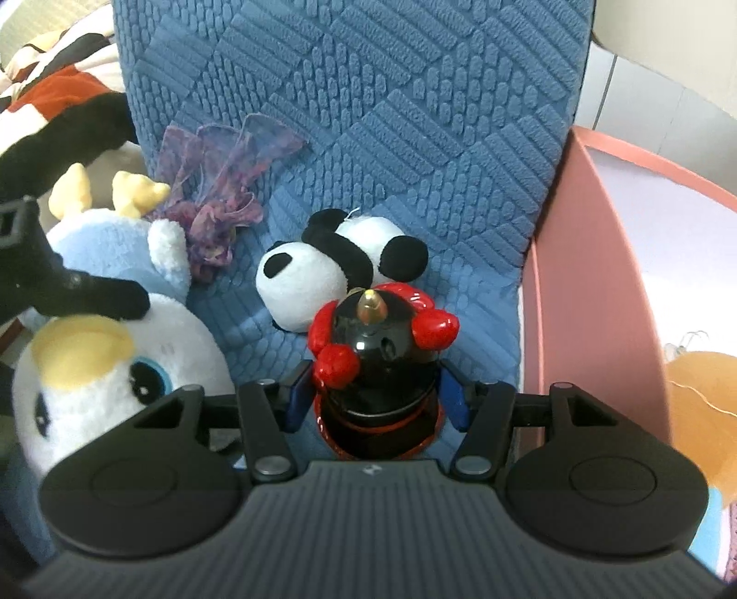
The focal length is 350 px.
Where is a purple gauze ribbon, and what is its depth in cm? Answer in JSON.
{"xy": [224, 156], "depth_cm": 24.6}
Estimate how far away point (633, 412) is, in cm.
8.3
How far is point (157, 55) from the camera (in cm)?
18.6
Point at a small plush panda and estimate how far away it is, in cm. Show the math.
Position in the image: (341, 254)
Edge pixels: (260, 296), (399, 229)
Apparent span = √((399 - 260)² + (296 - 229)²) = 154 px
Actual span ≈ 9.8 cm
Depth = focal length × actual span / apparent span = 350 × 9.8 / 154 = 22.3 cm
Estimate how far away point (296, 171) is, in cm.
24.8
